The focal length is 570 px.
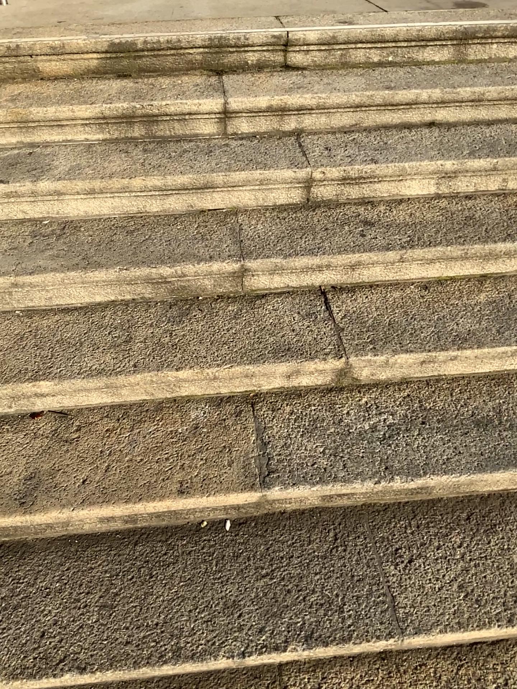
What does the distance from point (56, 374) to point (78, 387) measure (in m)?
0.06

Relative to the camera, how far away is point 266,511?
1.45 metres

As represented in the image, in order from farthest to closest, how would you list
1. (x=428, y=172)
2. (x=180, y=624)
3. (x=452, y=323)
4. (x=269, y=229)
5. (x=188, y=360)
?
(x=428, y=172) → (x=269, y=229) → (x=452, y=323) → (x=188, y=360) → (x=180, y=624)

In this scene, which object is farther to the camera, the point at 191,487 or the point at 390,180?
the point at 390,180

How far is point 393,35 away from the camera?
7.14ft

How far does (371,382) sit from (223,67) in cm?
136

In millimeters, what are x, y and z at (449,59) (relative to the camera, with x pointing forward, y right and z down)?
(2248, 758, -1096)

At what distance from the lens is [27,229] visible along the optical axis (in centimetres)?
181

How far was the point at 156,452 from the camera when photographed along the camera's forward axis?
1.45m

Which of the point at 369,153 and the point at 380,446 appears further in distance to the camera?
the point at 369,153

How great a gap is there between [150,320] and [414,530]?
92cm

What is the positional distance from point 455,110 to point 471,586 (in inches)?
62.5

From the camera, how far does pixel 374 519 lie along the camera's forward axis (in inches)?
56.7

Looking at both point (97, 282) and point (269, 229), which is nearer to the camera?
point (97, 282)

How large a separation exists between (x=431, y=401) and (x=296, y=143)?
101 centimetres

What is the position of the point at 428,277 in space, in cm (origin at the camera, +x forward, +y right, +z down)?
(177, 53, -19)

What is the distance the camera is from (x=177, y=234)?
5.86 feet

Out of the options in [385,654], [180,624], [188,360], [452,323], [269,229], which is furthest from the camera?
[269,229]

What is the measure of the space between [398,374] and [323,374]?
21cm

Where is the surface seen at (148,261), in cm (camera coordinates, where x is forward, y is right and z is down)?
(167, -32, -22)

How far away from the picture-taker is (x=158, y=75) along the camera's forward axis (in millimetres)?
2189

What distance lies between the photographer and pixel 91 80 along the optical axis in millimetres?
2109

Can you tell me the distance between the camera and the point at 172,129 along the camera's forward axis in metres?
2.01
